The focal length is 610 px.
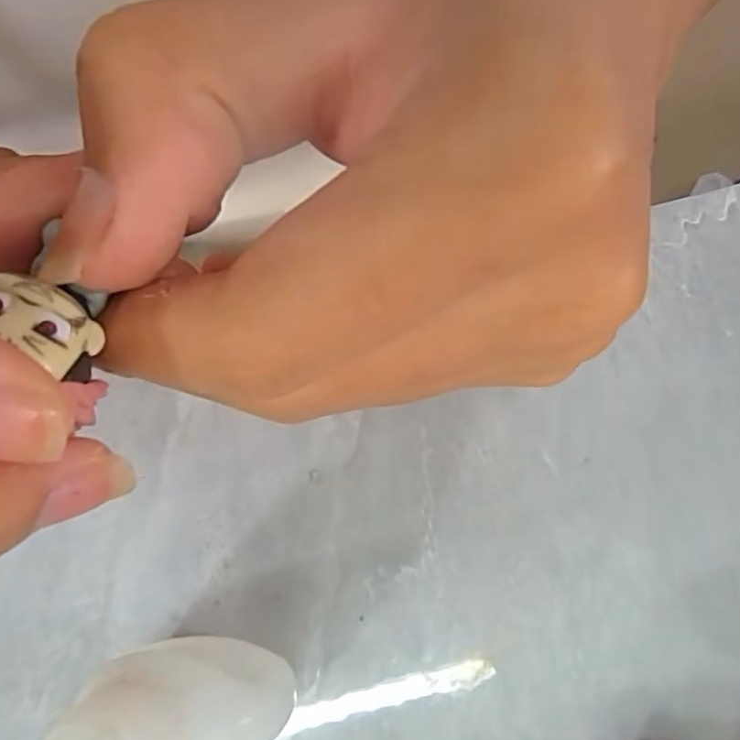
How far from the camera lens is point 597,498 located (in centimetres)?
14.2

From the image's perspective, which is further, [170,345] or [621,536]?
[621,536]

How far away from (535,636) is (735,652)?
0.044m

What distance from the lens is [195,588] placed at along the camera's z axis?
14.3 cm

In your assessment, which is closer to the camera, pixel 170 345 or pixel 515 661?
pixel 170 345

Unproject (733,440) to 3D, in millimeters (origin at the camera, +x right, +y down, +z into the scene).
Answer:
(87, 17, 143)

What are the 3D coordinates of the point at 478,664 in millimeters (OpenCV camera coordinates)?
(24, 65, 133)

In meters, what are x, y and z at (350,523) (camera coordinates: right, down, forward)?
(-0.004, 0.036, 0.144)

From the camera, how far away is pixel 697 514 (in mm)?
139

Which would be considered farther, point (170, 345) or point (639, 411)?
point (639, 411)

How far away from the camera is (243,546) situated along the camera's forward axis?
14.5 centimetres

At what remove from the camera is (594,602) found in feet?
0.445

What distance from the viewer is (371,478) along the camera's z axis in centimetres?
14.6

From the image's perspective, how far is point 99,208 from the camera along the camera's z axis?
0.232ft

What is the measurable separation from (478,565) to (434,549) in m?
0.011

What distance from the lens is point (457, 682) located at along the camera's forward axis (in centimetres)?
13.2

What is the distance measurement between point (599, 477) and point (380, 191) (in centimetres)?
10.6

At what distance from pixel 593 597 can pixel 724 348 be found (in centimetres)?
6.9

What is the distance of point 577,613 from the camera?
5.32 inches

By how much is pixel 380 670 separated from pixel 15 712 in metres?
0.082
